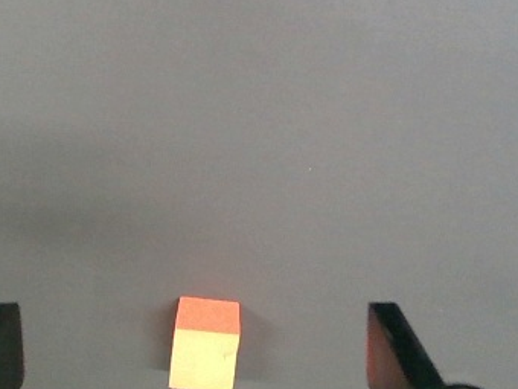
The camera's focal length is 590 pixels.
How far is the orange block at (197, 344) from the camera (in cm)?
54.3
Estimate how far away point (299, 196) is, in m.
0.57
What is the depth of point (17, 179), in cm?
57.6
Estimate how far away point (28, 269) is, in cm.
59.3
